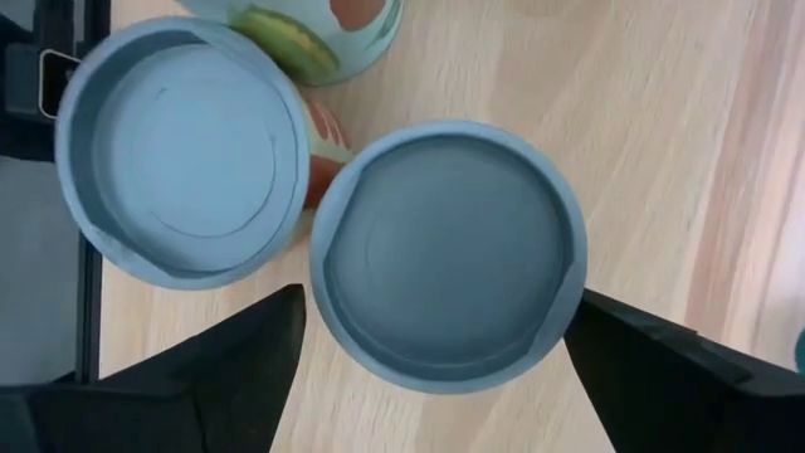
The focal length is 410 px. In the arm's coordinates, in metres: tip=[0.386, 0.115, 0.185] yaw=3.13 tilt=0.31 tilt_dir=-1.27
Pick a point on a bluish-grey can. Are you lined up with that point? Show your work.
Bluish-grey can: at (448, 256)
Going straight down, the gripper lands at: (438, 298)
Gap right in the picture ≈ 0.003 m
Gap up in the picture ≈ 0.013 m
Picture right, in the arm's axes = (cos(yaw), sin(yaw)) = (cos(3.13), sin(3.13)) = (-1.000, 0.012)
Picture up, in the arm's axes = (-sin(yaw), cos(yaw)) = (-0.012, -1.000)
Move = gap right · picture right + gap up · picture up = 0.003 · (-1.000, 0.012) + 0.013 · (-0.012, -1.000) = (-0.003, -0.013) m
Goal = tip + move = (0.386, 0.115) + (-0.003, -0.013) = (0.383, 0.102) m
Length of the move = √((-0.003)² + (-0.013)²) = 0.013 m
Lined up (within 0.02 m)? 0.013 < 0.02, so yes
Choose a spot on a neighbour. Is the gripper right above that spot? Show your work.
Neighbour: at (186, 149)
Going straight down, the gripper lands at: (438, 298)
Gap right in the picture ≈ -0.064 m
Gap up in the picture ≈ 0.039 m
Picture right, in the arm's axes = (cos(yaw), sin(yaw)) = (cos(3.13), sin(3.13)) = (-1.000, 0.012)
Picture up, in the arm's axes = (-sin(yaw), cos(yaw)) = (-0.012, -1.000)
Move = gap right · picture right + gap up · picture up = -0.064 · (-1.000, 0.012) + 0.039 · (-0.012, -1.000) = (0.064, -0.040) m
Goal = tip + move = (0.386, 0.115) + (0.064, -0.040) = (0.450, 0.075) m
Length of the move = √(0.064² + (-0.040)²) = 0.075 m
Lined up (within 0.02 m)? 0.075 ≥ 0.02, so no
